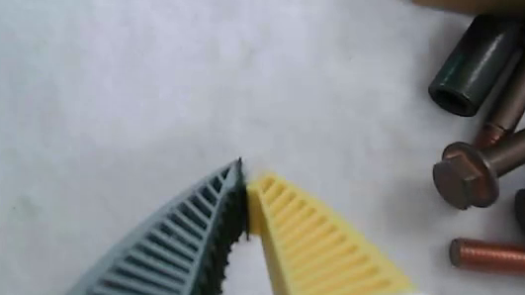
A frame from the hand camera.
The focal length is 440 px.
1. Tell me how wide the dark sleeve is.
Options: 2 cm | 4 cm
2 cm
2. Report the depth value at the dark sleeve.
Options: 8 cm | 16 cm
16 cm
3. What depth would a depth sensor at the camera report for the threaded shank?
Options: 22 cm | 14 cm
14 cm
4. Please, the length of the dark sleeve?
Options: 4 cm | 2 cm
4 cm
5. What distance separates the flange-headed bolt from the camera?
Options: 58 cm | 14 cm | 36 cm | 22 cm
14 cm
